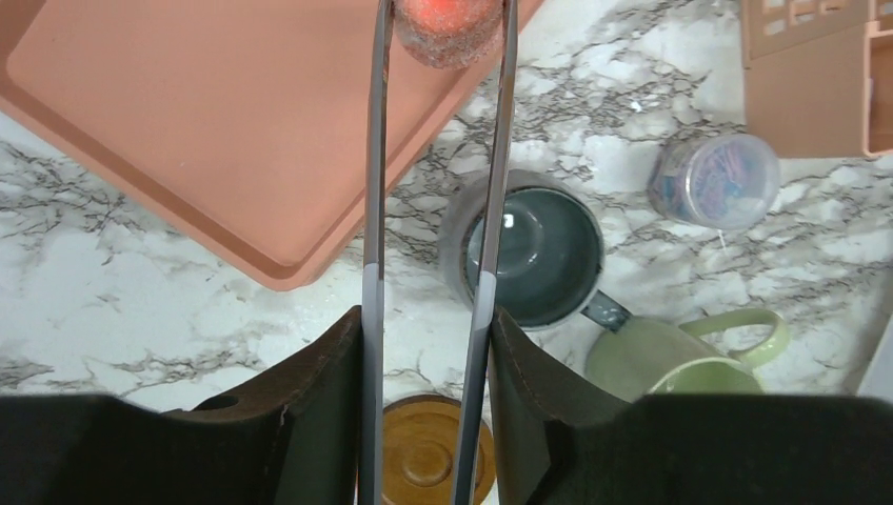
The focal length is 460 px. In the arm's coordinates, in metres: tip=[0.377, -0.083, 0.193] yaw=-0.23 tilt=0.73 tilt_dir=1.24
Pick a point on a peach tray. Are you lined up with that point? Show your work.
Peach tray: at (199, 95)
Spot straight below the gripper: (415, 248)
Offset right in the image ≈ -0.133 m
Offset up in the image ≈ 0.099 m
Image right, in the arm's axes = (cos(yaw), sin(yaw)) = (cos(-0.23), sin(-0.23)) = (0.974, -0.228)
Image up, in the arm's axes = (-sin(yaw), cos(yaw)) = (0.228, 0.974)
Move = offset right × image right + offset up × image up = -0.133 × (0.974, -0.228) + 0.099 × (0.228, 0.974) = (-0.107, 0.127) m
Target = tip + move = (0.377, -0.083) + (-0.107, 0.127) = (0.270, 0.044) m
Length of the move = √((-0.107)² + 0.127²) = 0.166 m
Lined up (within 0.02 m)? 0.166 ≥ 0.02, so no
